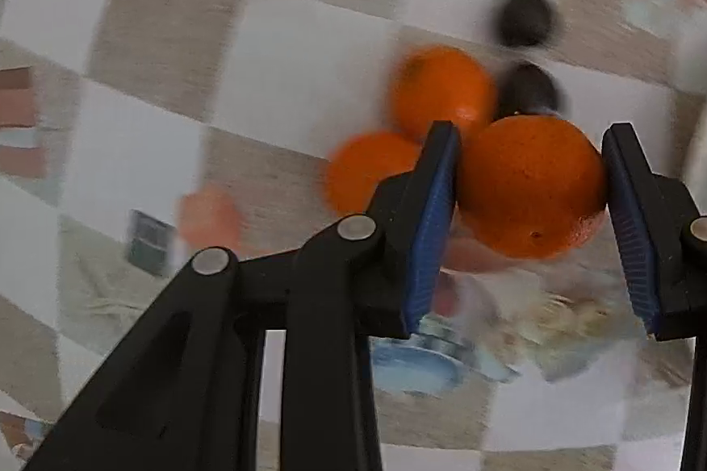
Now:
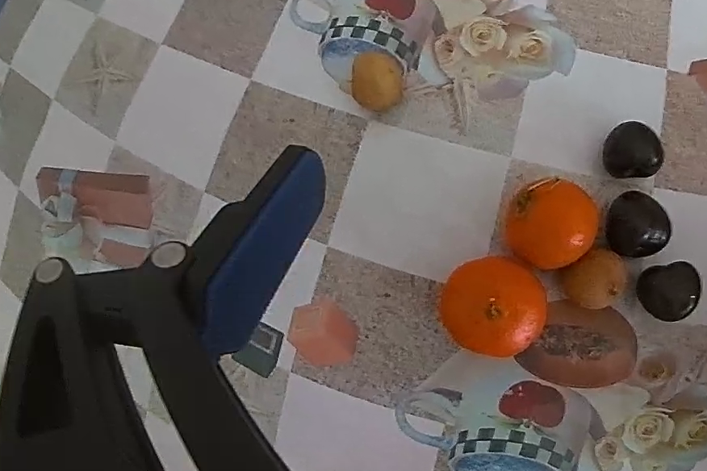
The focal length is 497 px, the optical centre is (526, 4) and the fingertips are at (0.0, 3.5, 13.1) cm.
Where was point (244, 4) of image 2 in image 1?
out of view
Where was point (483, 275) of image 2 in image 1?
[370, 152]
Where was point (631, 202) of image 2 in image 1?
[523, 73]
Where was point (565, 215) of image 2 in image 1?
[454, 87]
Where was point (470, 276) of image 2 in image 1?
[357, 153]
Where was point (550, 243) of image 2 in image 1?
[437, 117]
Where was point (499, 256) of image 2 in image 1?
[385, 130]
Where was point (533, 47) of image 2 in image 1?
out of view
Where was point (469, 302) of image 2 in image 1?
[357, 182]
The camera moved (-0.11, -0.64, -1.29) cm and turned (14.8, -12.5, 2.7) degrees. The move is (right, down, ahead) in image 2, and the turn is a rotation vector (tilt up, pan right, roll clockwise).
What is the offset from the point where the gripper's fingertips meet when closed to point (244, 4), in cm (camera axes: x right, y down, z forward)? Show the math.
Same point in image 1: out of view, so can't triangulate
Estimated depth: about 23.6 cm
Right of the camera: about -15.1 cm
Down from the camera: about 0.0 cm
From the fingertips = (right, down, depth) - fingertips = (-15.1, 0.0, 23.6) - (0.0, 3.5, 13.1) = (-15.1, -3.5, 10.5) cm
Between the fingers? no
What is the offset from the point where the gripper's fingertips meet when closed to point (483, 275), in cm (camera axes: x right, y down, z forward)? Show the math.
Same point in image 1: (370, 152)
Lens distortion: too large to triangulate
Estimated depth: about 15.6 cm
Right of the camera: about -1.5 cm
Down from the camera: about 9.6 cm
From the fingertips = (right, down, depth) - fingertips = (-1.5, 9.6, 15.6) - (0.0, 3.5, 13.1) = (-1.5, 6.1, 2.5) cm
Between the fingers? no
